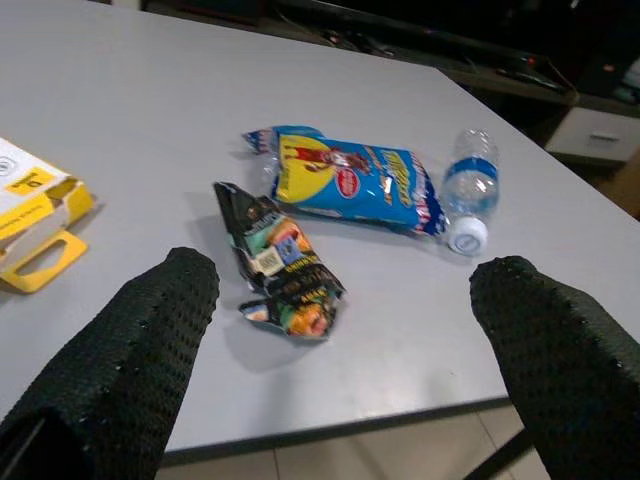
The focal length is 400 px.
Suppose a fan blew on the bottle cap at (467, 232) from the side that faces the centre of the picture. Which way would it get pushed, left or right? right
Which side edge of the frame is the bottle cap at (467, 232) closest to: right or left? right
